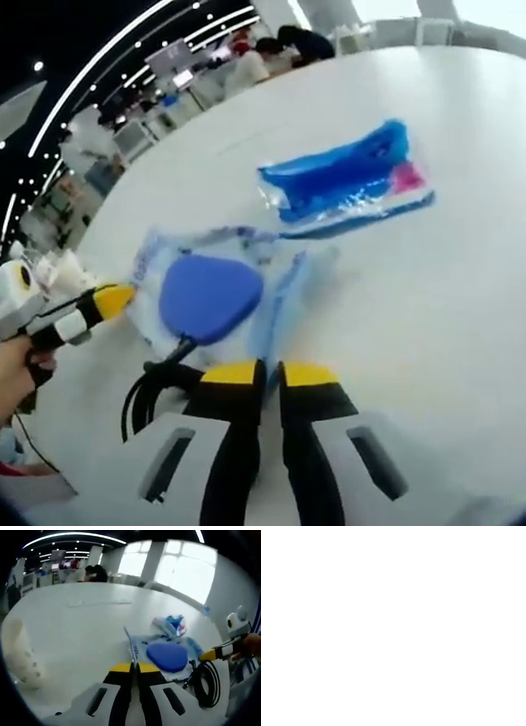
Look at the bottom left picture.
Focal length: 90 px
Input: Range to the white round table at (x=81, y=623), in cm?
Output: The depth is 18.7 centimeters.
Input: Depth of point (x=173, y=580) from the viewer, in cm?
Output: The depth is 203.8 centimeters.
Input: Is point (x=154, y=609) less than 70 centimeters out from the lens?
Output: Yes.
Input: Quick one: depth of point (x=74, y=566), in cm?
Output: It's 326.4 centimeters away.
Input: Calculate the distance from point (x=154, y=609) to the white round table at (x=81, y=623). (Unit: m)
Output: Just about 0.344 meters.
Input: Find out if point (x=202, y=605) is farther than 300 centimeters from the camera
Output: No.
